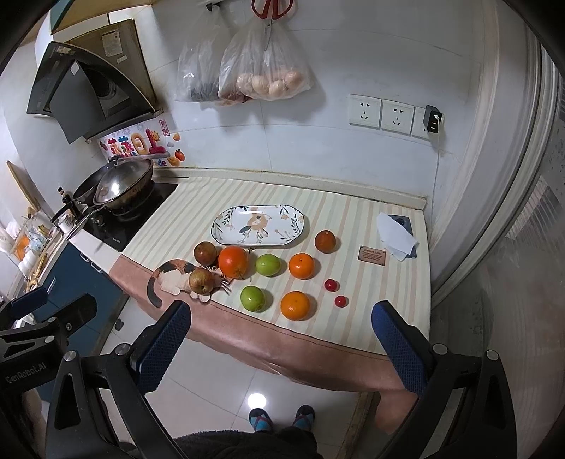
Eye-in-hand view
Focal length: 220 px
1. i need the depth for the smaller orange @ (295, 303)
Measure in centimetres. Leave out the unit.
43.8
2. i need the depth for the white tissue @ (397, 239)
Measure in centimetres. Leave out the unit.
52.7
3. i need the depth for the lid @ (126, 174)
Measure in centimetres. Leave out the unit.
69.1
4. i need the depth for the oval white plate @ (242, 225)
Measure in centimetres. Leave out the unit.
65.6
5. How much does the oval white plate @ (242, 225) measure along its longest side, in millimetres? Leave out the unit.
276
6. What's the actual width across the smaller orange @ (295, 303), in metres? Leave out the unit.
0.061
